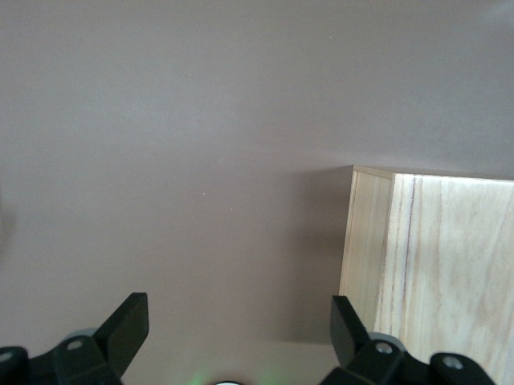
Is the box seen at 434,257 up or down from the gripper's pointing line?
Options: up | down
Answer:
down
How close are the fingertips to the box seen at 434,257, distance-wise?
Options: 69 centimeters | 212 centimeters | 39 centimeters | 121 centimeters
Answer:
39 centimeters
